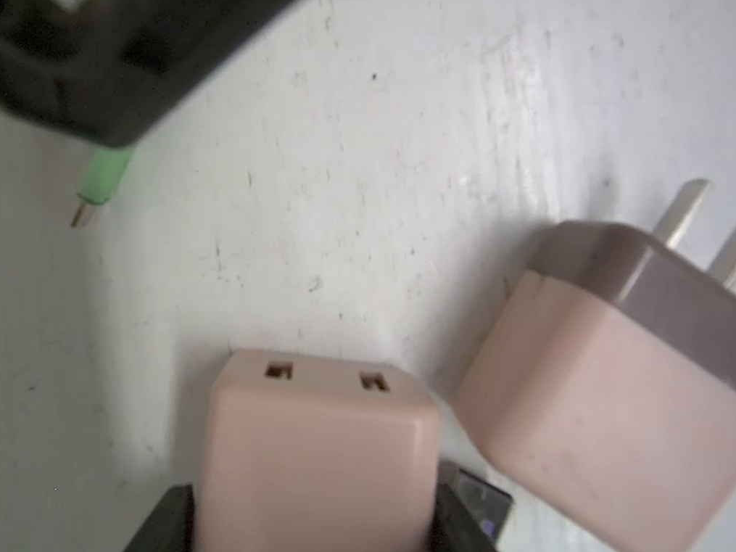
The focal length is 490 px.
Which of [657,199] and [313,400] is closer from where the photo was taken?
[313,400]

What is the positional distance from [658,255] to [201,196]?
8.3 cm

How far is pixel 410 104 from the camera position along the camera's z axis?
0.330 feet

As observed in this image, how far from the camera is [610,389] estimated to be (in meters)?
0.086

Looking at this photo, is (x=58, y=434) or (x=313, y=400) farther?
(x=58, y=434)

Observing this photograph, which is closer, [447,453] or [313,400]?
[313,400]

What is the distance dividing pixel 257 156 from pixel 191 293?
0.031 m

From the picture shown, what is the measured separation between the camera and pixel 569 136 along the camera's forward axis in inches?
4.14

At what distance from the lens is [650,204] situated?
0.358 ft

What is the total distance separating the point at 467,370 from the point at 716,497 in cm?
4.4

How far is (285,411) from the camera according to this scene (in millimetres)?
80

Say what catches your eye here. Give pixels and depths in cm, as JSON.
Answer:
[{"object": "pink charger adapter", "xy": [317, 450], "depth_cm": 8.1}]

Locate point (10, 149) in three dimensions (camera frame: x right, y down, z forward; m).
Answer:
(-0.076, -0.025, 0.093)

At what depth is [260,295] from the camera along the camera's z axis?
0.103 metres

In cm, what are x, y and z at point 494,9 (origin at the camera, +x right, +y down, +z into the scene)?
(2.6, -5.2, 10.0)

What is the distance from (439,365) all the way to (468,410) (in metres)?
0.014

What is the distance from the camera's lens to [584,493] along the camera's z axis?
90 mm

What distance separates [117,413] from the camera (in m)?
0.103
